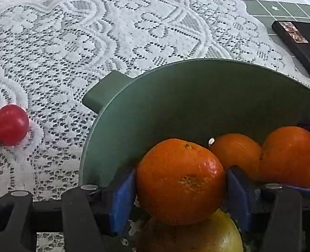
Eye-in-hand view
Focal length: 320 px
- 9 centimeters: is the orange at (x=181, y=180) farther than that from the camera?
- Yes
- What's the camera depth reading for the green bowl at (x=205, y=72)?
- Looks like 22.2 centimeters.
- Is point (x=173, y=128) nearer the camera than point (x=182, y=47), or is it the reverse?
- Point (x=173, y=128) is closer.
